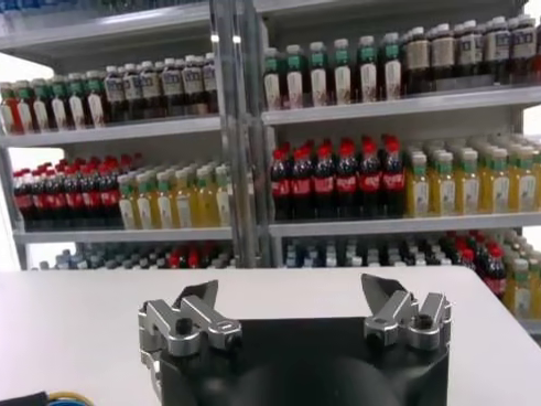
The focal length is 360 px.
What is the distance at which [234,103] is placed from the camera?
40.67 inches

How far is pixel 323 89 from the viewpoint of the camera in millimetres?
1105

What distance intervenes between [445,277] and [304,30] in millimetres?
1062

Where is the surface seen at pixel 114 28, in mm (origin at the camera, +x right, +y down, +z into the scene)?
(-506, -565, 1181)

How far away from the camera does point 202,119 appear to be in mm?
1149

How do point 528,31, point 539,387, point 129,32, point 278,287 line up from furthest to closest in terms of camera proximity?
point 129,32 → point 528,31 → point 278,287 → point 539,387

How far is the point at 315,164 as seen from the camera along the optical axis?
1163mm

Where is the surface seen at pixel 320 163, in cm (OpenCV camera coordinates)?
(15.6, -12.2, 112.9)

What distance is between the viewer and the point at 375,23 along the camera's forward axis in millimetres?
1265

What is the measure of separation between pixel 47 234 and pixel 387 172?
1204 millimetres

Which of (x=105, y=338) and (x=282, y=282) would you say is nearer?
(x=105, y=338)

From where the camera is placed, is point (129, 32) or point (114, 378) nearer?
point (114, 378)

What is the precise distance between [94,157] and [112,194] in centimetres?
27.4

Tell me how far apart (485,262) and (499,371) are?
81.5cm

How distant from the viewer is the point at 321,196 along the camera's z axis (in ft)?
3.745

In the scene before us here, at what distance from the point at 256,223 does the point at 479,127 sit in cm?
90.6

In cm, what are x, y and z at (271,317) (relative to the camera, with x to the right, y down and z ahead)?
(0.2, 15.7, 49.8)

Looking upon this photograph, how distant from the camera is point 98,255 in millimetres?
1461

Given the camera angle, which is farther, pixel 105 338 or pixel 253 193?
pixel 253 193

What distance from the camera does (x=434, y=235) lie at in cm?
126.3

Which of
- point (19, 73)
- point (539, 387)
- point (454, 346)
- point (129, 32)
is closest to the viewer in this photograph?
point (539, 387)

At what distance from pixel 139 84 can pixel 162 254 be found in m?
0.638

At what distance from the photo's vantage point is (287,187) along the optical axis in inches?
45.37
